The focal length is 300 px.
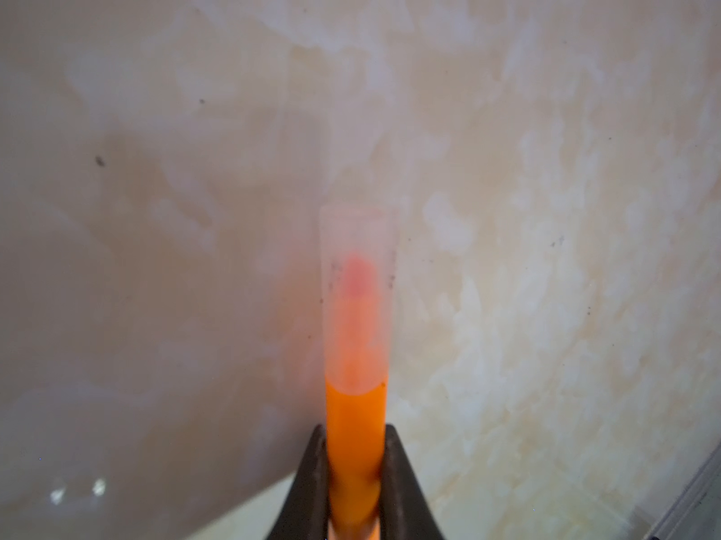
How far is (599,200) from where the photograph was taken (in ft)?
0.487

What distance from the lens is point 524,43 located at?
10.9 centimetres

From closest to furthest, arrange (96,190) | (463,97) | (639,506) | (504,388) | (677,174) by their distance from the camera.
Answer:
(96,190) < (463,97) < (504,388) < (677,174) < (639,506)

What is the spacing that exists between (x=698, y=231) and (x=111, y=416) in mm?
321

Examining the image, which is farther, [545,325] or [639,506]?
[639,506]

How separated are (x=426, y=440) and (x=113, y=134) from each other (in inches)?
5.26

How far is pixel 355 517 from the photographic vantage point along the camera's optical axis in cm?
8.0

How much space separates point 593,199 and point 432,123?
0.101 metres

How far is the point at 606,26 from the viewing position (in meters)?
0.128

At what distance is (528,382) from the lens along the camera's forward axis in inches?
5.84

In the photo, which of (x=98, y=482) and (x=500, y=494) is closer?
(x=98, y=482)

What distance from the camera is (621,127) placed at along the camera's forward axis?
0.479 ft

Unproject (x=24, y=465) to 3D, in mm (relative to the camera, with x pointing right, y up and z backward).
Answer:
(-73, -40, -64)

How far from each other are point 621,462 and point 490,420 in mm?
163

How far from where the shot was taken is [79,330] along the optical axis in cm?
6.4

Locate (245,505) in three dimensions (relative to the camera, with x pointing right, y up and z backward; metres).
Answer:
(-0.035, -0.066, -0.090)

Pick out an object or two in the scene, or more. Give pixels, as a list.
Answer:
- clear pen cap [355,243]
- orange pen [355,411]

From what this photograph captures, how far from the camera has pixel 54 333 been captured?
0.062 metres
